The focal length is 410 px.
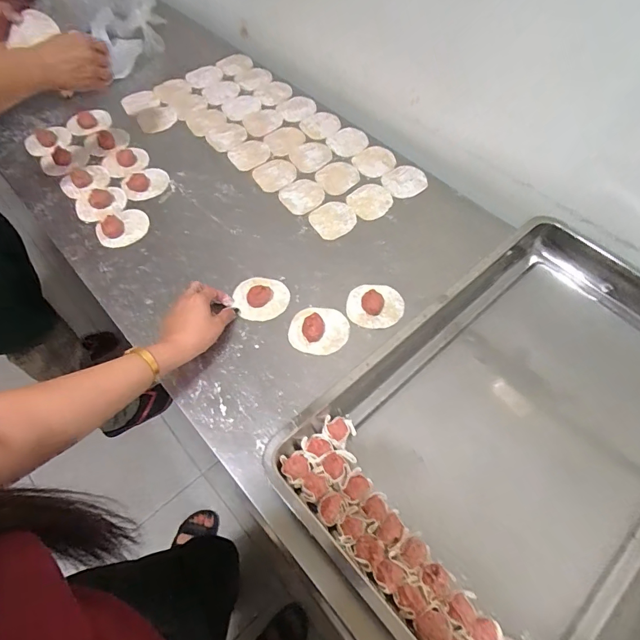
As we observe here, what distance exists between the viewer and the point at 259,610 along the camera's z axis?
3.340 feet

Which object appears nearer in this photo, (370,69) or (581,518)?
(581,518)

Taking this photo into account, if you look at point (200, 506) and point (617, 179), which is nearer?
point (617, 179)

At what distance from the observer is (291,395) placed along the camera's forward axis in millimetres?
538

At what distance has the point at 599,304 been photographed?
2.099 feet

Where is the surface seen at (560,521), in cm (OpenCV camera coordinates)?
(27.4, 23.0, 46.6)

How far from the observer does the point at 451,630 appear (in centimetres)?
38.3

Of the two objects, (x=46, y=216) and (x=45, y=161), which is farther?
(x=45, y=161)

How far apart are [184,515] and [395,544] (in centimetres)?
91.7

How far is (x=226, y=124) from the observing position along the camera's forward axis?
836 millimetres

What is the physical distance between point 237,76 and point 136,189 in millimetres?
362

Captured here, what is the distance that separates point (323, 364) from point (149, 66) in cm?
83.4

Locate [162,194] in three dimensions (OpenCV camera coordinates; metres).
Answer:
(-0.279, -0.221, 0.735)

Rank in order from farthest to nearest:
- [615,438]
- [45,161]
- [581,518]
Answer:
1. [45,161]
2. [615,438]
3. [581,518]

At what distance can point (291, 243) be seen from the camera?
2.259 feet

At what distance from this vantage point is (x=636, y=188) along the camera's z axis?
58.9cm

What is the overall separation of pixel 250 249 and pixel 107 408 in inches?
13.71

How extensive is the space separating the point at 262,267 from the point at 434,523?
0.430 metres

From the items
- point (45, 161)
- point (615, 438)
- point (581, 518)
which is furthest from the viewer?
point (45, 161)

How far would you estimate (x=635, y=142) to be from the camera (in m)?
0.568

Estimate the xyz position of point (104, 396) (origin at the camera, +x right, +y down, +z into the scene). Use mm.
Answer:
(-220, 79, 420)

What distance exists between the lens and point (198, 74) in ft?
2.918

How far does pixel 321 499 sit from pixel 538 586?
0.810ft
